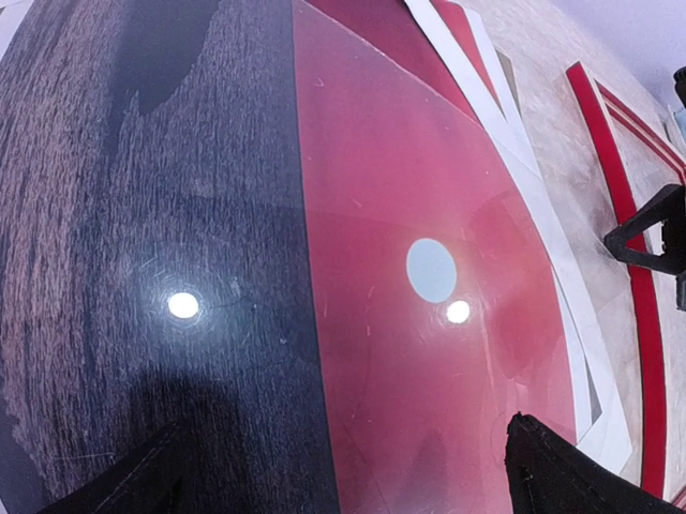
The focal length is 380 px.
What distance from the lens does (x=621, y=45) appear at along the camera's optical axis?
43.0 cm

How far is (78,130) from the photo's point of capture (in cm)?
10.8

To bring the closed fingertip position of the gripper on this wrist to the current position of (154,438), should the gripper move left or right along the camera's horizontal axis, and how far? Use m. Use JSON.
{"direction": "left", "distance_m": 0.048}

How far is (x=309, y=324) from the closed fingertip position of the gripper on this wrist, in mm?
42

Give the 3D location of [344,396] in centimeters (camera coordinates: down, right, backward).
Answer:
(4.6, 0.0, -12.0)

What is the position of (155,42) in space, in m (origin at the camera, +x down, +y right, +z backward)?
(-0.092, -0.080, -0.130)

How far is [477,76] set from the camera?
208 mm

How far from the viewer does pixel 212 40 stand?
141 millimetres

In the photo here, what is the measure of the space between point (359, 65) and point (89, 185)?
13.2cm

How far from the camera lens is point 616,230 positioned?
0.210 m

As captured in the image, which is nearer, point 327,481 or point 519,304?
point 327,481

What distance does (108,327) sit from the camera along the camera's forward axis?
97 mm

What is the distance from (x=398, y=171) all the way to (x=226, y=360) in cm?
10.2

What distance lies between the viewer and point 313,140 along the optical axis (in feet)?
0.475

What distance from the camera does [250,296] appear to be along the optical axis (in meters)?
0.118

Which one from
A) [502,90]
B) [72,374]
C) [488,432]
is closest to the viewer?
[72,374]

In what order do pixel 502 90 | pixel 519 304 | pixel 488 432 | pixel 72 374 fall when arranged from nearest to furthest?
pixel 72 374, pixel 488 432, pixel 519 304, pixel 502 90

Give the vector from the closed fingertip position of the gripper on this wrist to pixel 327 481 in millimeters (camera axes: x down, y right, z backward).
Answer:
(22, -7, -14)

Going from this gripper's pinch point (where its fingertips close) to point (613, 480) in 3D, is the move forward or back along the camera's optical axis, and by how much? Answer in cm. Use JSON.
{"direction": "back", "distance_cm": 4.1}

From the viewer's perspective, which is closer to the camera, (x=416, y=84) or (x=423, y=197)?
(x=423, y=197)

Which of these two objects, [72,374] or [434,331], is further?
[434,331]

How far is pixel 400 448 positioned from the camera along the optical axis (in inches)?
4.76

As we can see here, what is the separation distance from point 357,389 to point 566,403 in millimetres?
118

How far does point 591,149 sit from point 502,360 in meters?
0.222

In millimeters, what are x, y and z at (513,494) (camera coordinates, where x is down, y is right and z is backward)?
(66, 47, -84)

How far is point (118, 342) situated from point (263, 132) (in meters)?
0.091

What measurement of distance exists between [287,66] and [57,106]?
9.9 cm
